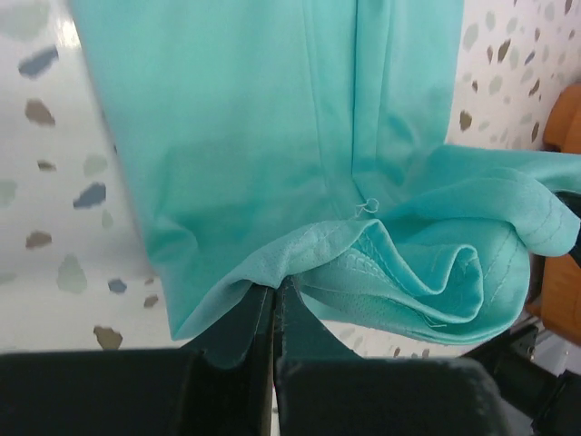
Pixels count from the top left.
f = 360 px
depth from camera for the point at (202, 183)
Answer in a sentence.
It's 19.0 cm away.
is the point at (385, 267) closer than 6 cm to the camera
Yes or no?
no
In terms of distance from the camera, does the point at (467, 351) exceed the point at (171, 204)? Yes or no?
yes
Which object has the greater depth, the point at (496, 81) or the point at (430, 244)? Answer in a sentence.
The point at (496, 81), it's more distant.
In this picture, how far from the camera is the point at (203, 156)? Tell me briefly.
Roughly 18.6 cm from the viewpoint.
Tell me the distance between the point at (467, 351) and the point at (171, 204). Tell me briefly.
Best guess: 41.3 cm.
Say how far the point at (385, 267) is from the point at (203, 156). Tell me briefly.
Looks like 11.0 cm.
